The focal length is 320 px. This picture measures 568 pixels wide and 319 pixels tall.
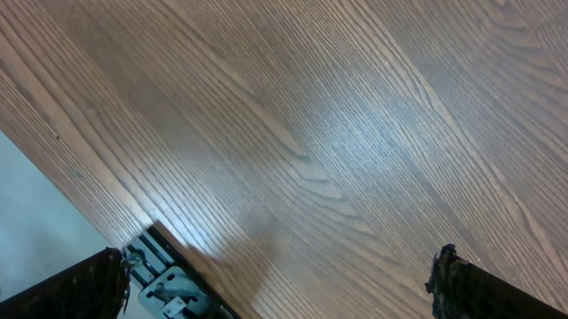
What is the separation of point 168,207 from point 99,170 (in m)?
0.096

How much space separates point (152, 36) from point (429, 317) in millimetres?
492

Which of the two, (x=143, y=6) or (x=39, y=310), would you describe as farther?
(x=143, y=6)

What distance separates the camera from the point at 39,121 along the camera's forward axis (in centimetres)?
38.4

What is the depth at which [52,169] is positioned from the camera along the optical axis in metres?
0.393

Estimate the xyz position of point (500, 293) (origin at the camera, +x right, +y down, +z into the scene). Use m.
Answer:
(0.048, 0.030, 0.070)

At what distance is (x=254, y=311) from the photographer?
0.423 meters

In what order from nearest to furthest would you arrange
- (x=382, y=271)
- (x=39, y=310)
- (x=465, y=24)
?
(x=39, y=310), (x=465, y=24), (x=382, y=271)

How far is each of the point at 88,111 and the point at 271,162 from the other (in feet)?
0.747

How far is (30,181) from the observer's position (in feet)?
1.307

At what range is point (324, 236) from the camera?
1.325 feet

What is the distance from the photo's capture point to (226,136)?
1.261ft

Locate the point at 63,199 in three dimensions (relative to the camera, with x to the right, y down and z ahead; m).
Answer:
(-0.278, 0.051, 0.402)

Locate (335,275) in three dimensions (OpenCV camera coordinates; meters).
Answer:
(0.066, 0.148, 0.412)

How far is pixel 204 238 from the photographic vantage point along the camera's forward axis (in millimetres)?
406

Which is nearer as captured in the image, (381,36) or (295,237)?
(381,36)

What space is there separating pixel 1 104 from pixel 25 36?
0.287 feet

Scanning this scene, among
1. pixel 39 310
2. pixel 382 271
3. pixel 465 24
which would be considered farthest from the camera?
pixel 382 271

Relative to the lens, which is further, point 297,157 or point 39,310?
point 297,157

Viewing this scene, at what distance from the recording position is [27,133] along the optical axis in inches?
15.23

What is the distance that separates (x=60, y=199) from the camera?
40.2 centimetres

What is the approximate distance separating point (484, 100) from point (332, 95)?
17.9 cm

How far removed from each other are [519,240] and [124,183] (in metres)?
0.497
